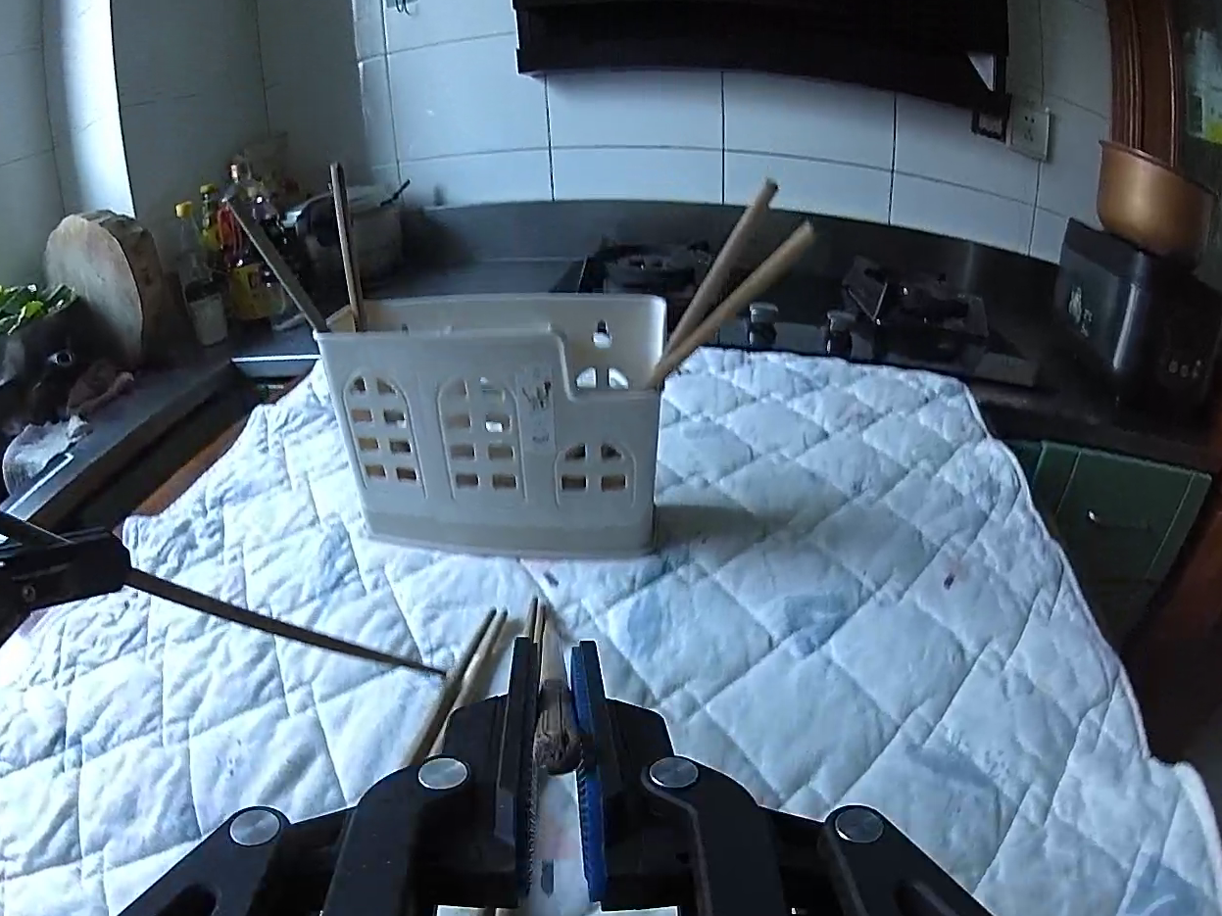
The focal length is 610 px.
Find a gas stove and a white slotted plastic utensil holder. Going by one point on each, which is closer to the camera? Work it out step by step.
Gas stove: at (877, 315), depth ≈ 74.6 cm
White slotted plastic utensil holder: at (496, 426), depth ≈ 32.4 cm
Comparison: 32.4 < 74.6
Closer: white slotted plastic utensil holder
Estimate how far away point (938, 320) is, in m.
0.730
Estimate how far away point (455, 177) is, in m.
1.082
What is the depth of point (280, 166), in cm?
108.7
